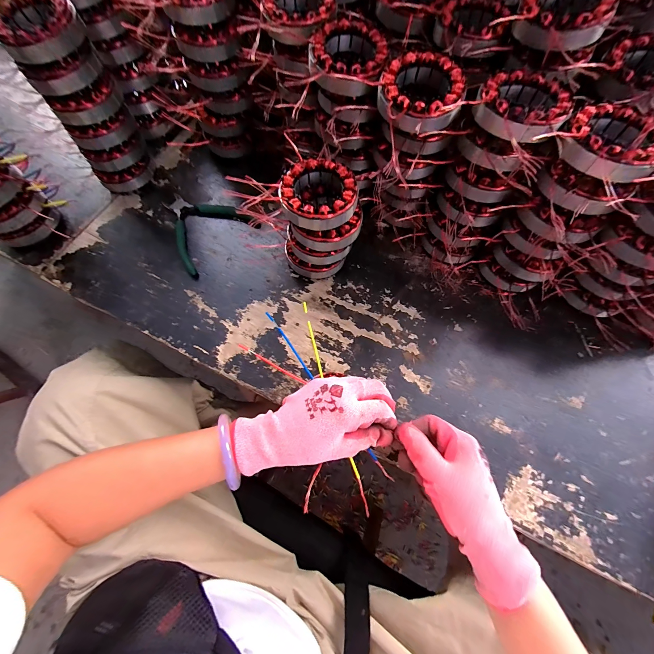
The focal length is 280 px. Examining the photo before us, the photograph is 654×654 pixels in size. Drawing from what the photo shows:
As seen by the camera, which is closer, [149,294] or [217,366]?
[217,366]

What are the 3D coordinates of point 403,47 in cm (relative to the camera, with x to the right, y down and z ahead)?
(9.8, -35.5, 35.9)

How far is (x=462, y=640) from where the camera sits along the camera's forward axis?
32.3 centimetres

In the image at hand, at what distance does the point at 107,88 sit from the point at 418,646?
78.4 cm

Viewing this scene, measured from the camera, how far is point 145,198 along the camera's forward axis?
45.6 cm

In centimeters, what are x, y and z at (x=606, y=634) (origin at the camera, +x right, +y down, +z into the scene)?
(67.1, 73.9, 67.8)

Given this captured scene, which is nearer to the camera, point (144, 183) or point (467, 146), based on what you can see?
point (467, 146)

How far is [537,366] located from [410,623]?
35.5 cm

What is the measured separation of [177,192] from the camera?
45.6cm

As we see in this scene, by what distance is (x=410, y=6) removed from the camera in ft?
1.092

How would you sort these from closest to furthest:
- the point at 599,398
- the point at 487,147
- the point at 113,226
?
the point at 487,147, the point at 599,398, the point at 113,226

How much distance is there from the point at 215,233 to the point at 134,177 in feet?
0.511

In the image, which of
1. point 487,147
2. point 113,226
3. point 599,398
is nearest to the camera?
point 487,147

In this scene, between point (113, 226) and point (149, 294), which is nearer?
point (149, 294)

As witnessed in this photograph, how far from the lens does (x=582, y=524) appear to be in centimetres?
29.7

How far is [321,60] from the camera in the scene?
294mm

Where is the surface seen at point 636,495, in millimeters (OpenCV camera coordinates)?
(336, 183, 307)

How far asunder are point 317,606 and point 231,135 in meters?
0.685

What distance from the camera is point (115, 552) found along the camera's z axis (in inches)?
13.14

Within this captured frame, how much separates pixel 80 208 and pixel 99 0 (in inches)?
10.45

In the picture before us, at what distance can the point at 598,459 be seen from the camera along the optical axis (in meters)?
0.320

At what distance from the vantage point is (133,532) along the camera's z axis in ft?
1.129

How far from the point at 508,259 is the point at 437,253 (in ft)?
0.285
